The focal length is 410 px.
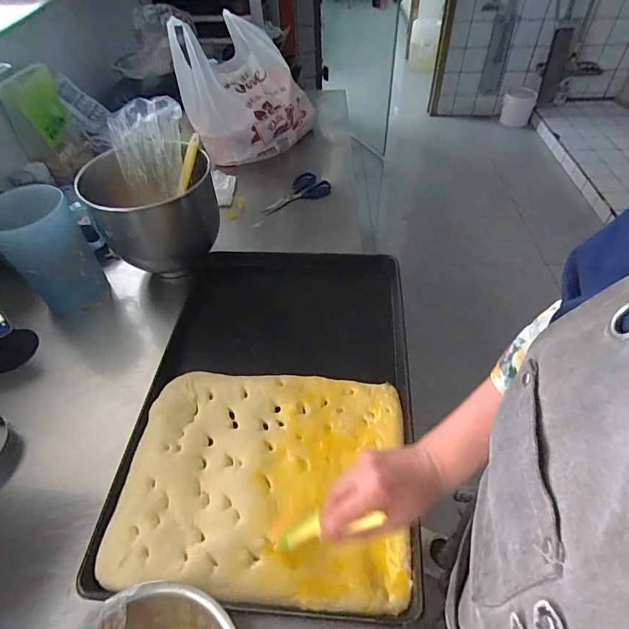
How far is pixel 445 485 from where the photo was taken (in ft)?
1.30

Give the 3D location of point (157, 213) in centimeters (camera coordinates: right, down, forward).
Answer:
(-25.7, -16.6, 68.1)

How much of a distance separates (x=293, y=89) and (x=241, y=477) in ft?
3.42

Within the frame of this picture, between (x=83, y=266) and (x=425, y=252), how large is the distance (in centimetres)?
192.4

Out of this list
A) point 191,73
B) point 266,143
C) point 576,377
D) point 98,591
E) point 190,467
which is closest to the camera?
point 576,377

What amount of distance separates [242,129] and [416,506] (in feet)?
3.19

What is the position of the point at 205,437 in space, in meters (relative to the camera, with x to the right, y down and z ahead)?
(-0.159, 0.181, 0.611)

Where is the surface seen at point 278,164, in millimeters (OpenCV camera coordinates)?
(-102, -429, 1173)

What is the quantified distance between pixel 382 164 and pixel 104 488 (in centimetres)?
253.3

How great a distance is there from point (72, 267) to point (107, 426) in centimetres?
28.7

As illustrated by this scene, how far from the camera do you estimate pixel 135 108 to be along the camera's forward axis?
70.2cm

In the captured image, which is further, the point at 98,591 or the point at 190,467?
the point at 190,467

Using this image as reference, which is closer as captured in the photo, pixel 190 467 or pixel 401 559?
pixel 401 559

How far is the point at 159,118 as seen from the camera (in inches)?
29.31

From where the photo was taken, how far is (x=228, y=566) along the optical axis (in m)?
0.49

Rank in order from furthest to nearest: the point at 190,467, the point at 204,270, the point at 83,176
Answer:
the point at 204,270 > the point at 83,176 > the point at 190,467

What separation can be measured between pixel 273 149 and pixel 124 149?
48.0 centimetres

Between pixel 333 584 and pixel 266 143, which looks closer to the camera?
pixel 333 584

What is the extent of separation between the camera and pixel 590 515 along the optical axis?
18.2cm

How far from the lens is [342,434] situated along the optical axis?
0.61 meters

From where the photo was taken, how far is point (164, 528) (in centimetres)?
52.4

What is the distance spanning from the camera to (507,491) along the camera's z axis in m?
0.24

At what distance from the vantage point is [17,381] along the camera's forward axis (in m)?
0.74
